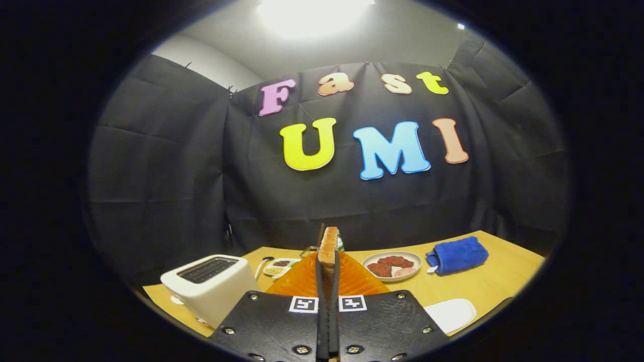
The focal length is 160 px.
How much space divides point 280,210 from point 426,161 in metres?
0.842

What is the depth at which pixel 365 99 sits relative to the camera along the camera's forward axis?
2.780ft

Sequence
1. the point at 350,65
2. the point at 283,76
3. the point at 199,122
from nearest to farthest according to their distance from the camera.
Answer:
the point at 199,122, the point at 350,65, the point at 283,76

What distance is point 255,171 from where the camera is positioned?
938 millimetres

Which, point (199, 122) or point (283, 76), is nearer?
point (199, 122)

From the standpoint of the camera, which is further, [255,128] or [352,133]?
[255,128]

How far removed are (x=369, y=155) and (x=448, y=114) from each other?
0.624 m

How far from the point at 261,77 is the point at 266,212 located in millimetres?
2557

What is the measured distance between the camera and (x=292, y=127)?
94.0cm

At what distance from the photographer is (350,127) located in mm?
854

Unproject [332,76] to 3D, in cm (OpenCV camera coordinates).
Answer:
(4.1, -91.2, 92.7)

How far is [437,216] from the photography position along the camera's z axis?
69.6 centimetres

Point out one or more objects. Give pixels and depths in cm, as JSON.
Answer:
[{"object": "rolled blue towel", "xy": [457, 255], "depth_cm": 33.9}, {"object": "orange ribbed plate", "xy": [352, 281], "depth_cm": 8.8}, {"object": "white toaster", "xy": [209, 284], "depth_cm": 18.0}]

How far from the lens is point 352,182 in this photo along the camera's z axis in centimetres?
81.7

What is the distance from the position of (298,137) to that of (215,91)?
0.911 meters

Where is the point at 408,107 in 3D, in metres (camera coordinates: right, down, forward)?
(0.477, -0.537, 0.778)

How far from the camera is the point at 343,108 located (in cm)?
87.8

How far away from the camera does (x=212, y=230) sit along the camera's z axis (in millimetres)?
837
